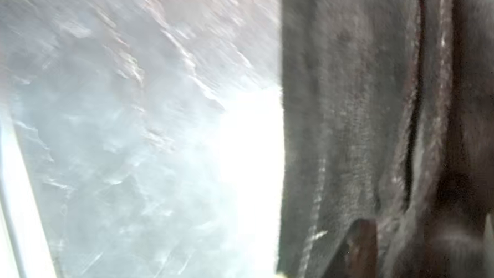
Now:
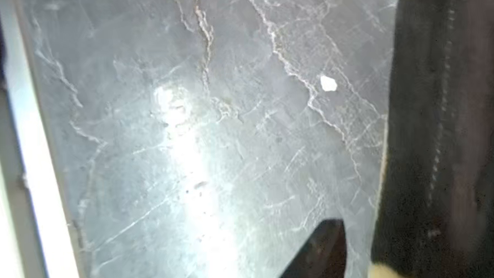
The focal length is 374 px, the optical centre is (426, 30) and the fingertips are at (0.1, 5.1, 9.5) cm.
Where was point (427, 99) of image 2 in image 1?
[309, 97]
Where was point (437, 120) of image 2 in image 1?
[320, 118]
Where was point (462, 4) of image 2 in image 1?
out of view
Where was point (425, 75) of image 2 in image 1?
[305, 73]
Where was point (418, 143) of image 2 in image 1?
[305, 146]
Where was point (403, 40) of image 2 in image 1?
[287, 40]
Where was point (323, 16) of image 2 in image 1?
[233, 35]
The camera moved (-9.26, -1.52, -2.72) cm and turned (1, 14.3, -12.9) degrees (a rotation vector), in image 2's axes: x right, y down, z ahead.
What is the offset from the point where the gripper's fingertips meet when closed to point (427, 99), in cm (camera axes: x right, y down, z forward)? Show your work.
Same point in image 1: (309, 97)
Lens distortion: small
Corrected for the turn = (309, 97) rotated by (-1, -14.3, 12.9) degrees = (180, 70)
Disparity in x = 180 - 427 = -247 px
Pixels from centre = 180 - 426 = -246 px
Depth = (focal length · move right - pixels from centre · move ahead) / disparity = (374 · (-9.26) - (-246) · (-2.72)) / (-247) = (-3463.24 - 669.12) / (-247) = -4132.36 / (-247) = 16.7 cm
Right of the camera ≈ 0.1 cm
Down from the camera ≈ 2.9 cm
From the fingertips = (right, down, depth) - fingertips = (0.1, 2.9, 16.7) - (0.1, 5.1, 9.5) = (0.0, -2.2, 7.2) cm
If I closed now, would that point be between the fingertips? no
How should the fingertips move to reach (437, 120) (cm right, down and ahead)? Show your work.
Same point in image 1: (320, 118)
Lens distortion: small
Corrected for the turn = (320, 118) rotated by (-1, -14.3, 12.9) degrees = (188, 95)
Disparity in x = 188 - 437 = -249 px
Pixels from centre = 188 - 426 = -238 px
Depth = (focal length · move right - pixels from centre · move ahead) / disparity = (374 · (-9.26) - (-238) · (-2.72)) / (-249) = (-3463.24 - 647.36) / (-249) = -4110.6 / (-249) = 16.5 cm
Right of the camera ≈ 0.5 cm
Down from the camera ≈ 3.7 cm
From the fingertips = (right, down, depth) - fingertips = (0.5, 3.7, 16.5) - (0.1, 5.1, 9.5) = (0.4, -1.4, 7.0) cm
If I closed now, would that point be between the fingertips? no
